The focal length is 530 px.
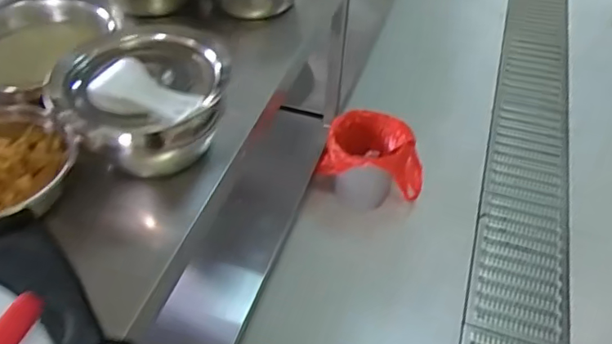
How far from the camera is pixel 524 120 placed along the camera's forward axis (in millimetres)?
2174

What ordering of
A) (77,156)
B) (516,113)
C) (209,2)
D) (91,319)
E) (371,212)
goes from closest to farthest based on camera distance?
(91,319) → (77,156) → (209,2) → (371,212) → (516,113)

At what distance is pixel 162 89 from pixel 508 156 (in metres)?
1.57

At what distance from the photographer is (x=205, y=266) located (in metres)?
1.24

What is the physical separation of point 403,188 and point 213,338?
875mm

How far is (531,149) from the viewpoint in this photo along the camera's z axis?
206.1 centimetres

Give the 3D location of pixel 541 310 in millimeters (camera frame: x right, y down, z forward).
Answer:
(712, 423, 1622)

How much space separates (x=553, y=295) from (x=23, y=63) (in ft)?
5.21

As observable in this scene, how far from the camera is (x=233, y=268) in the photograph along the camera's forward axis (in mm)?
1328

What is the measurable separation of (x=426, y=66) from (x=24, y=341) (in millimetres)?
2182

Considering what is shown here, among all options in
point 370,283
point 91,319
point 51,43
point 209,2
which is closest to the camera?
point 91,319

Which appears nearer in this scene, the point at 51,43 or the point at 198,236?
the point at 198,236

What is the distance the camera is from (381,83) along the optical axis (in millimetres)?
2416

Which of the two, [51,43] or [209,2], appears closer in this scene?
[51,43]

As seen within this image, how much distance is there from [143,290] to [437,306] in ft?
3.39

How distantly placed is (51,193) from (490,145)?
172.3cm

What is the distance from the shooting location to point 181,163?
918 millimetres

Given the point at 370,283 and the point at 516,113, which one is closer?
the point at 370,283

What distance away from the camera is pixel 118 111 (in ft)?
2.76

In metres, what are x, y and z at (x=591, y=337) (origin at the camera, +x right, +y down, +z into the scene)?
(0.879, 0.512, 1.658)

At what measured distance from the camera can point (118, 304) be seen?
0.73 meters

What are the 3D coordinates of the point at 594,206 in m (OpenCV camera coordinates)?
(1.141, 0.138, 2.151)

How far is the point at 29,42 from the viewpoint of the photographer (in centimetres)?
104.9
